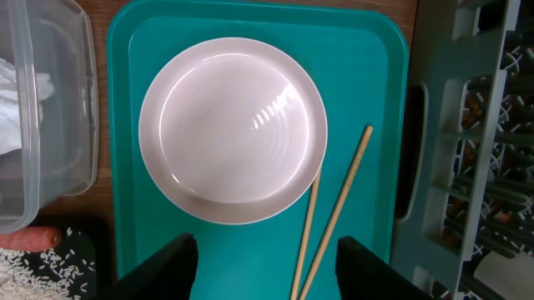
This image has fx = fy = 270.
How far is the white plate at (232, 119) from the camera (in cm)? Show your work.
True size ≈ 18.5 cm
Opposite edges: (139, 130), (326, 130)
Apparent size = 326 - 139 = 187 px
Depth = focal length · true size / apparent size = 270 · 18.5 / 187 = 26.7 cm
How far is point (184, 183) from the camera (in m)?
0.285
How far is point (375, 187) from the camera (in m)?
0.317
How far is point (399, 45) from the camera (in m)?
0.283
